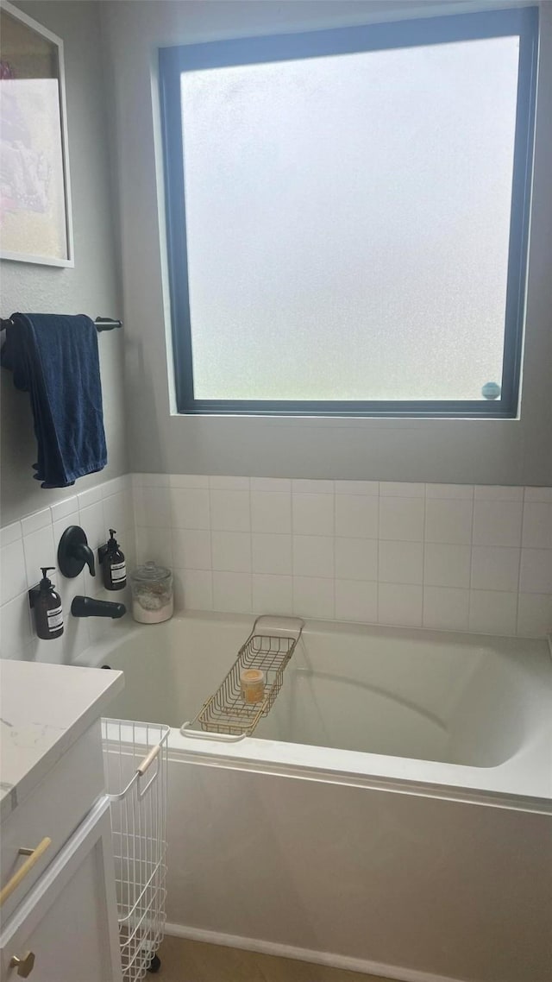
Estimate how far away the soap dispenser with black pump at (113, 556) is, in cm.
215.4
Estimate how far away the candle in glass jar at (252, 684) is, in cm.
197.3
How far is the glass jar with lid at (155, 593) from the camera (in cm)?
230.3
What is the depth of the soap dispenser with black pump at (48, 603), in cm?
178.8
